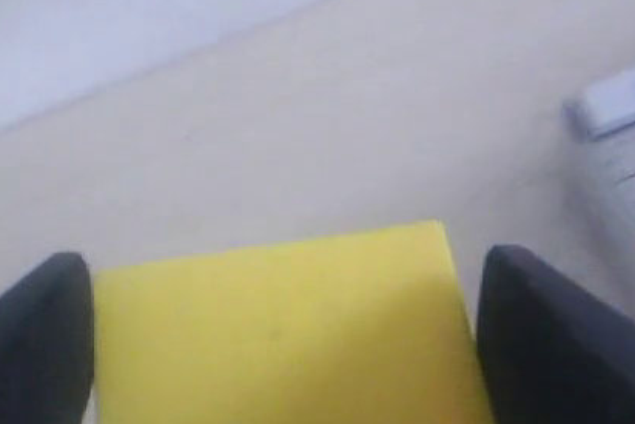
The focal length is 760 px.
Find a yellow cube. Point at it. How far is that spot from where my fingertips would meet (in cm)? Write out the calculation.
Where the fingertips would meet: pixel (298, 334), depth ≈ 12.0 cm
Yellow cube: pixel (288, 389), depth ≈ 10.5 cm
Forward = object depth - fingertip depth = 10.5 - 12.0 = -1.5 cm
Right of the fingertips ≈ -0.2 cm
Down from the fingertips ≈ 0.3 cm
Distance = √(forward² + right² + down²) = √((-1.5)² + (-0.2)² + 0.3²) = 1.5 cm
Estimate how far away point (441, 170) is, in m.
0.345
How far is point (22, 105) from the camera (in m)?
0.428
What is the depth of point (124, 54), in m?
0.417
